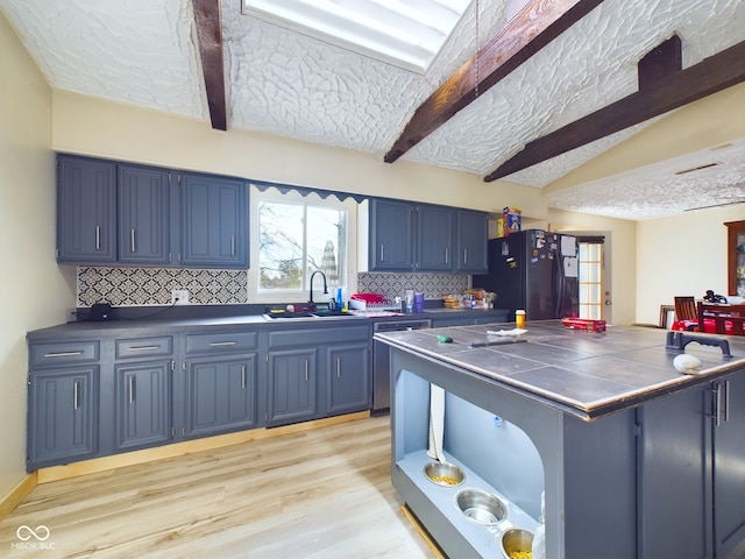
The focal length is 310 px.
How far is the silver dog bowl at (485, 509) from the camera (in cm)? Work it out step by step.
Endpoints: (455, 497), (507, 516)
Actual size ≈ 26.2 cm
Apparent size = √((507 − 455)² + (516 − 497)²) = 55 px
Distance from the camera = focal length × actual size / apparent size = 310 × 26.2 / 55 = 147.7 cm
